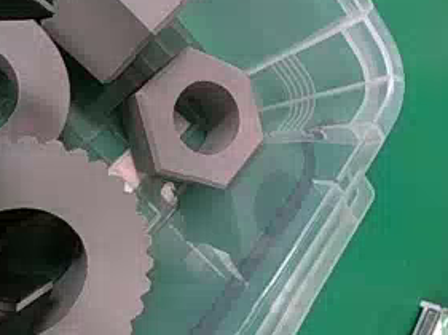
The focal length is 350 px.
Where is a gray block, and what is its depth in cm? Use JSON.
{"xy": [198, 80], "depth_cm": 22.8}
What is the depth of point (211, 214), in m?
0.23
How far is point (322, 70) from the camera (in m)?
0.23
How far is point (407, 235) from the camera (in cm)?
41.3
